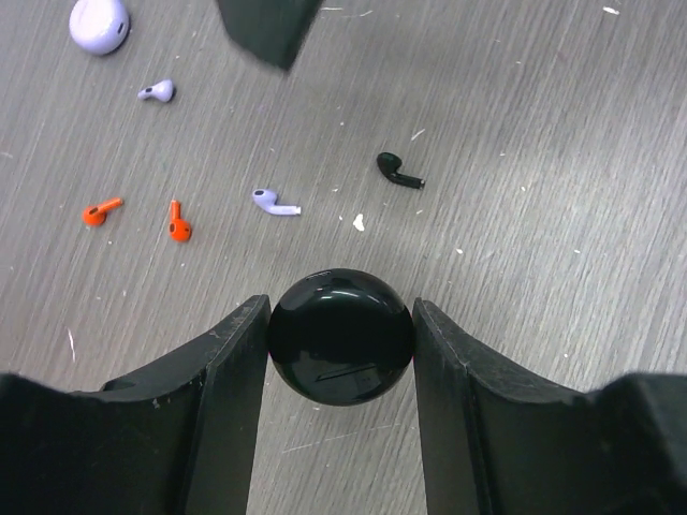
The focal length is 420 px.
grip width for the charging case:
2 in
the charging case depth value:
5 in
